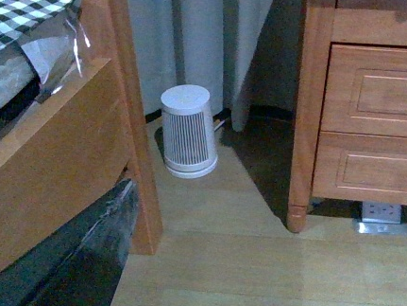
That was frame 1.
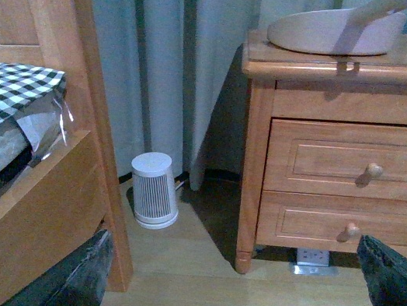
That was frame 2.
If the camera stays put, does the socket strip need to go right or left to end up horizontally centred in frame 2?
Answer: left
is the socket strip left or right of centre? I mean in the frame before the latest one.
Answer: right
